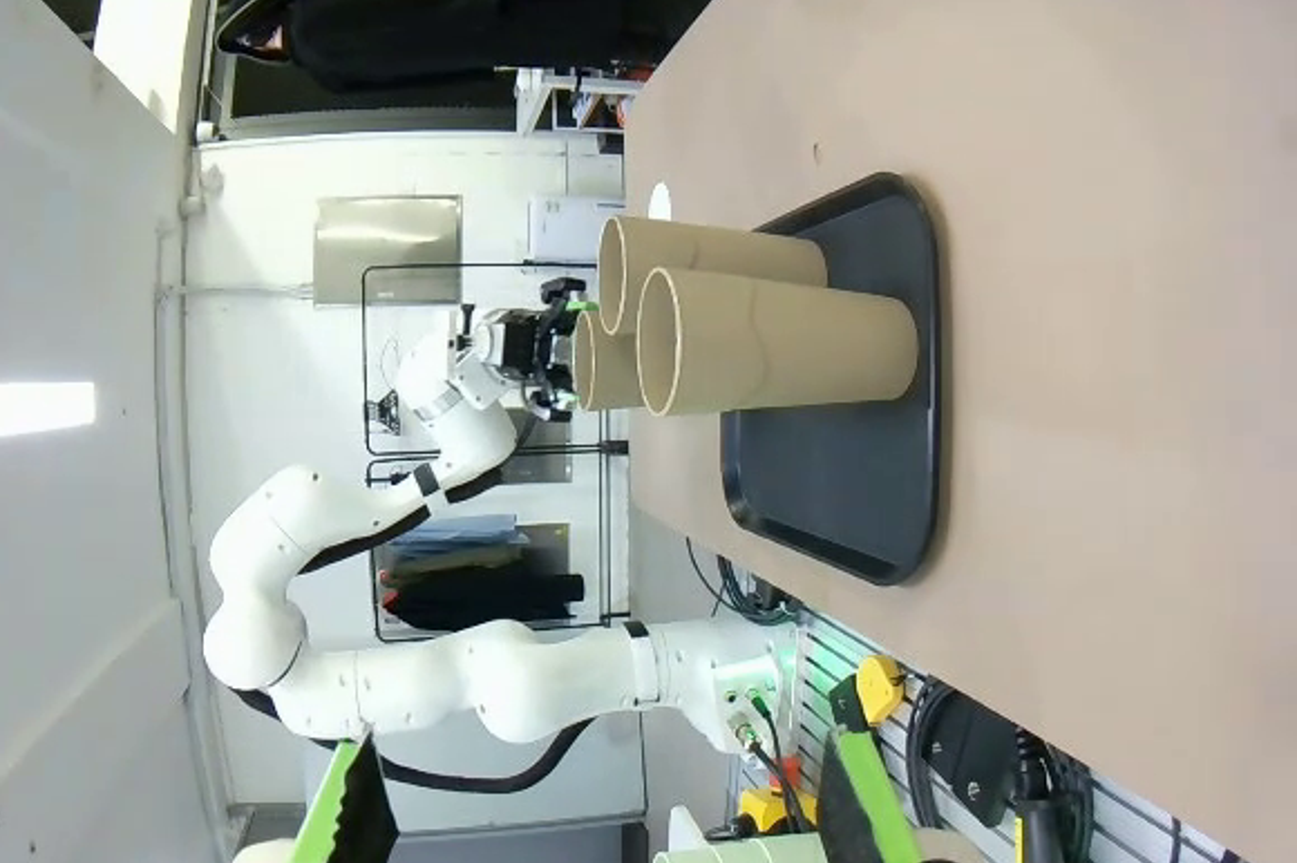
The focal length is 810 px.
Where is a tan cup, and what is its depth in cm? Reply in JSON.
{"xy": [723, 340], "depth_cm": 42.4}
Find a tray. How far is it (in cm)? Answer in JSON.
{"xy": [837, 479], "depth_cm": 57.2}
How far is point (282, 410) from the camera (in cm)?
404.4
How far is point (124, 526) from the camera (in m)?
3.26
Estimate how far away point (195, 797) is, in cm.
388.9
